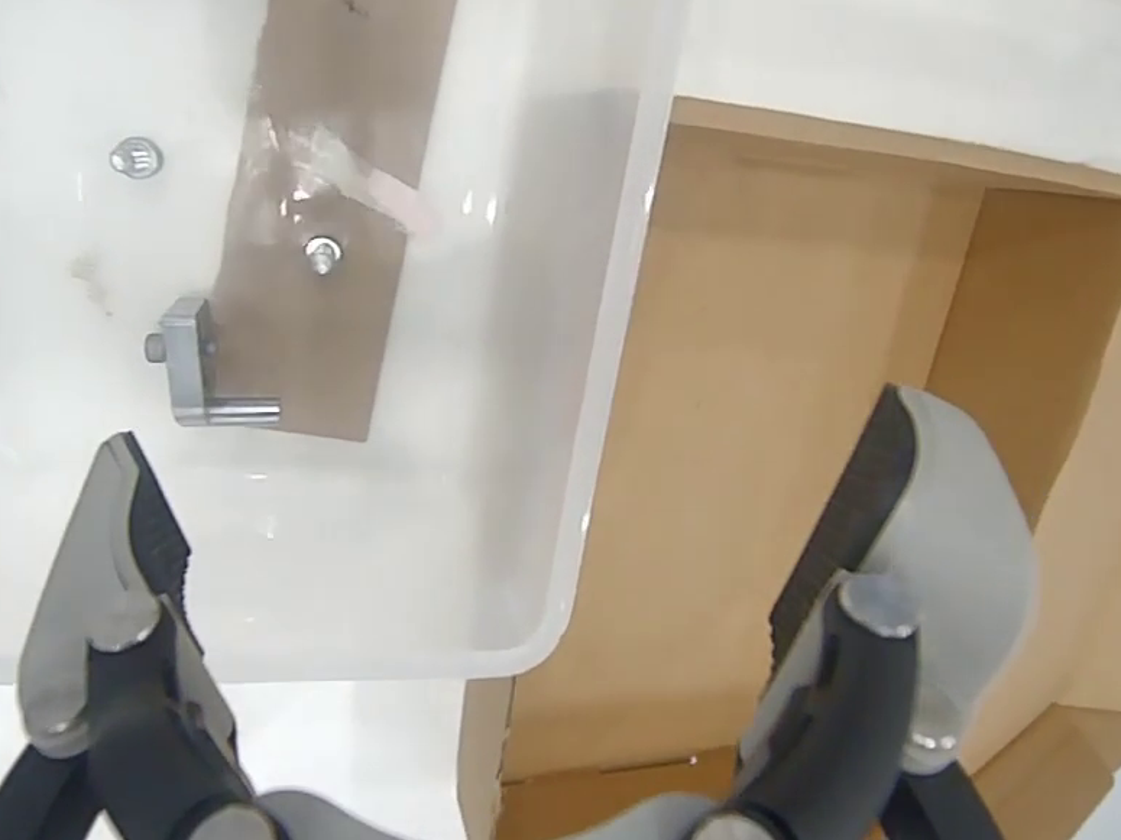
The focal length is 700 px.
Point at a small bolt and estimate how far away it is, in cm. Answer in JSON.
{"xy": [323, 249], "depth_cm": 24.0}
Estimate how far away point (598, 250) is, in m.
0.181
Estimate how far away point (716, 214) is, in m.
0.265
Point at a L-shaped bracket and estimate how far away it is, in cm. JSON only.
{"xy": [197, 369], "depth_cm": 23.6}
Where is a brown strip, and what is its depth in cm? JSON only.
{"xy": [365, 26], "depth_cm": 21.8}
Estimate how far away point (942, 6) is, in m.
0.261
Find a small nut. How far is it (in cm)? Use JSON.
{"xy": [136, 159], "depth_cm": 21.6}
